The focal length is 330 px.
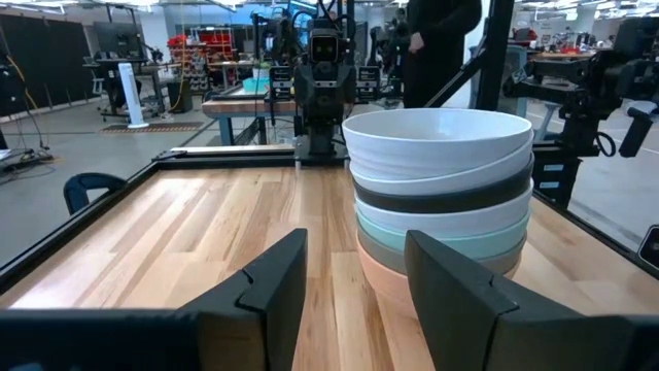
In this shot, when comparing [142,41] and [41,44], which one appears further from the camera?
[142,41]

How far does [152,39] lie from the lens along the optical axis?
4710 mm

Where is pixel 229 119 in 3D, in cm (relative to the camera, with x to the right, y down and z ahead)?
(-54.6, -37.1, 177.1)

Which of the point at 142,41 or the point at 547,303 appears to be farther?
the point at 142,41

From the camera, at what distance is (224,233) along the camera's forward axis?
0.486 metres

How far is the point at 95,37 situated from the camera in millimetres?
4583

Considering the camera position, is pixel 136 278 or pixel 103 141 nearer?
pixel 136 278

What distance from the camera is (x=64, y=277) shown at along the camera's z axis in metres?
0.393

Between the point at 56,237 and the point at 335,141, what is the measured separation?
20.85 inches

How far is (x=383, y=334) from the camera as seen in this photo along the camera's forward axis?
0.308m

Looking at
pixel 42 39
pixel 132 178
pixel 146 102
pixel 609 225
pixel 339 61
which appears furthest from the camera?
pixel 146 102

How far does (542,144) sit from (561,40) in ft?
14.126

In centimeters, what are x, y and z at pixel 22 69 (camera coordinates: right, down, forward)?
(-364.5, -140.2, 388.7)

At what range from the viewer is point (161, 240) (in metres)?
0.470

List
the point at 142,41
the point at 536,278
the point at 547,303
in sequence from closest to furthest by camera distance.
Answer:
the point at 547,303 → the point at 536,278 → the point at 142,41

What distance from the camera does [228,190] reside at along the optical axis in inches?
25.02

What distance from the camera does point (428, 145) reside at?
21.8 cm

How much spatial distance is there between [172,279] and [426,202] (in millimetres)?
311

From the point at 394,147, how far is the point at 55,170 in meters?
4.242

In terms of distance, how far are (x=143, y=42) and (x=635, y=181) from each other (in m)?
5.878

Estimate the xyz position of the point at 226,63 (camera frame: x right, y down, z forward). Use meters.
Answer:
(-1.534, -1.816, 4.813)

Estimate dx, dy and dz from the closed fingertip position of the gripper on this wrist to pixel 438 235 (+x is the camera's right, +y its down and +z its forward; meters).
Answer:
(0.067, 0.015, 0.132)

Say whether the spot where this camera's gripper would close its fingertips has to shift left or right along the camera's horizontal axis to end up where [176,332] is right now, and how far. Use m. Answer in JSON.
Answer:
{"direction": "left", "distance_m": 0.026}

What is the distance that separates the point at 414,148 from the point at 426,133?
0.128m

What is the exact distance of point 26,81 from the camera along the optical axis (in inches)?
155.19

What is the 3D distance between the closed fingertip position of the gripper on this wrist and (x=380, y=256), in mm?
167

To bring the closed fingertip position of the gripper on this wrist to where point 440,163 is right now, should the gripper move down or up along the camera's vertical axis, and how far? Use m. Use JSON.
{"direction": "up", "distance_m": 0.036}
